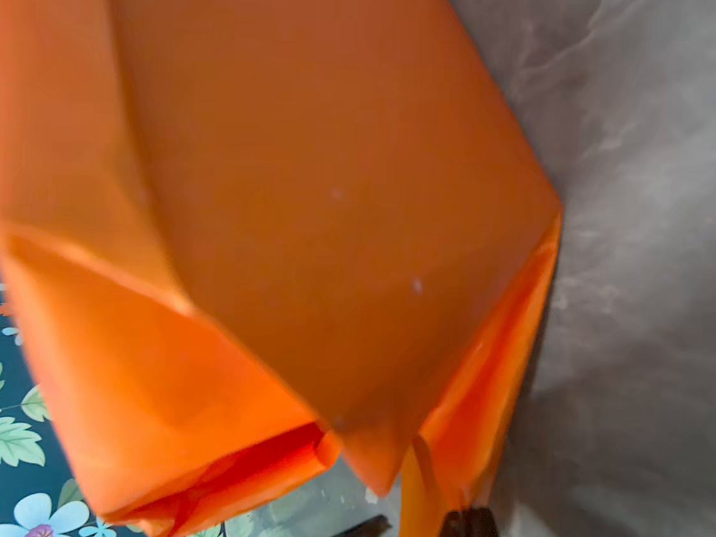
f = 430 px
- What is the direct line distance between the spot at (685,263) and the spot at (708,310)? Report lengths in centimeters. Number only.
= 0.8
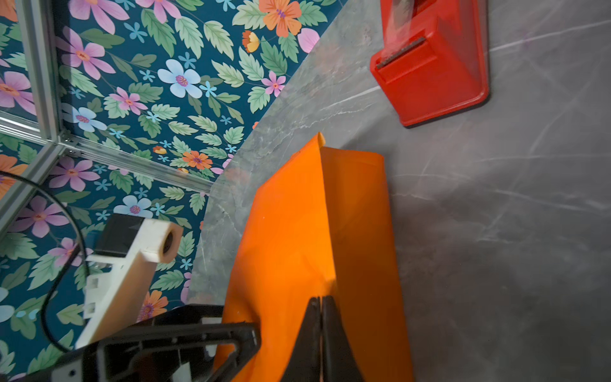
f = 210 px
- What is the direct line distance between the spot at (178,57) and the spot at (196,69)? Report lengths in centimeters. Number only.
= 3.6
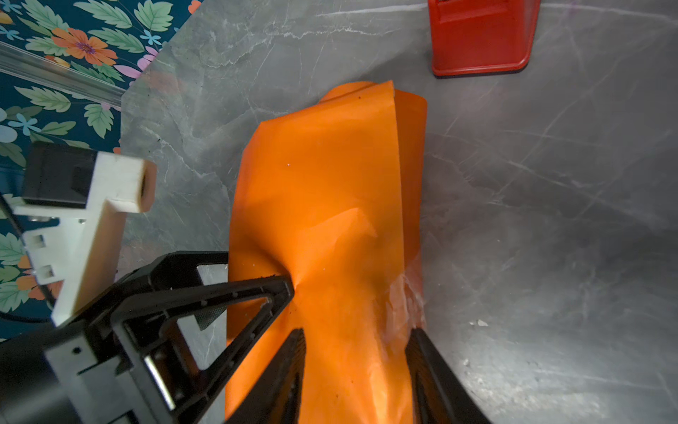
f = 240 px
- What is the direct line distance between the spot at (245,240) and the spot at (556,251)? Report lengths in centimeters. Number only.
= 20.5
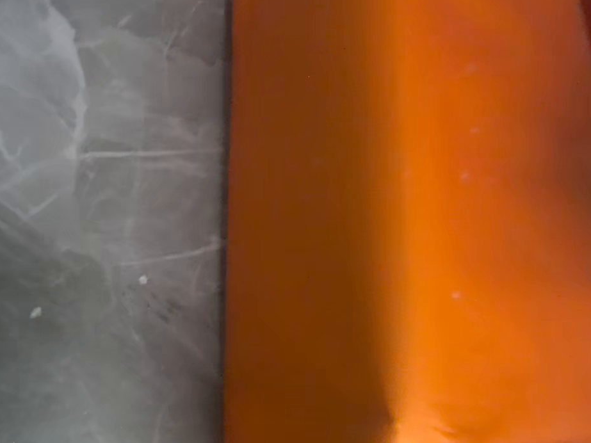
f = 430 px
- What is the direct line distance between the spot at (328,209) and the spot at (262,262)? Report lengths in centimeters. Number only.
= 3.2
